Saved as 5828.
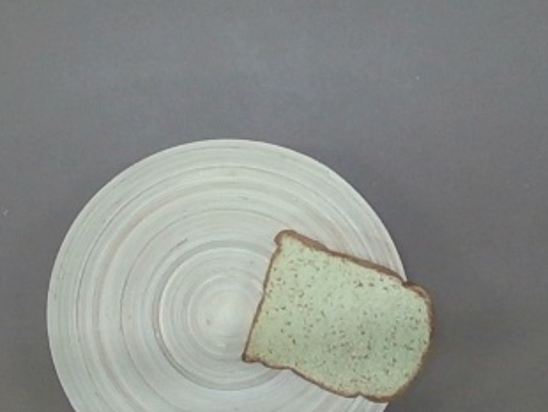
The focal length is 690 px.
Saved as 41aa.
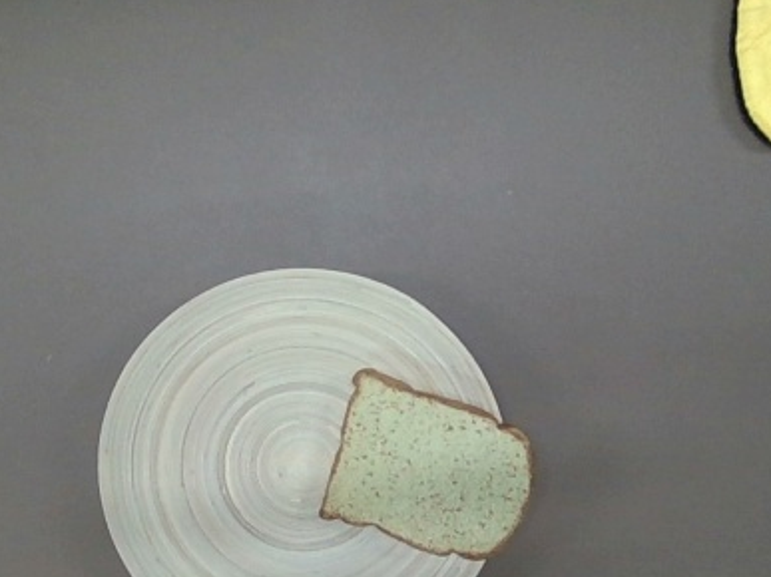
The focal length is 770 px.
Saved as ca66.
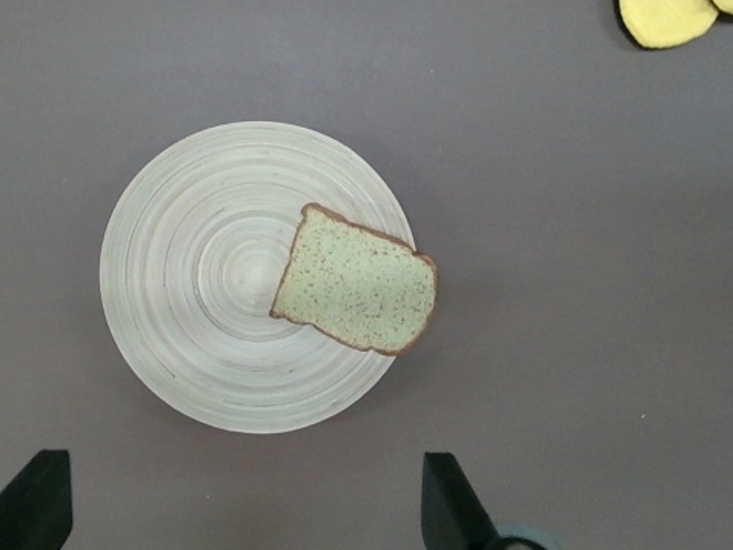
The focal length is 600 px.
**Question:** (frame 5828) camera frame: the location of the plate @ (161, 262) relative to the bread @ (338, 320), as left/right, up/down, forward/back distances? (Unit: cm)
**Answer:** 14.7 cm to the left; 4.6 cm up; 3.5 cm forward

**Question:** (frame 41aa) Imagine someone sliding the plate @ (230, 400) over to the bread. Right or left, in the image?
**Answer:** right

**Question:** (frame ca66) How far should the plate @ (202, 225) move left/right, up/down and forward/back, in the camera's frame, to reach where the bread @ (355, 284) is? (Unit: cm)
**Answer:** 14.6 cm to the right; 5.6 cm down; 3.2 cm back

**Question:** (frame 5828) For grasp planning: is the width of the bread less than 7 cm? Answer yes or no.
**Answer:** no

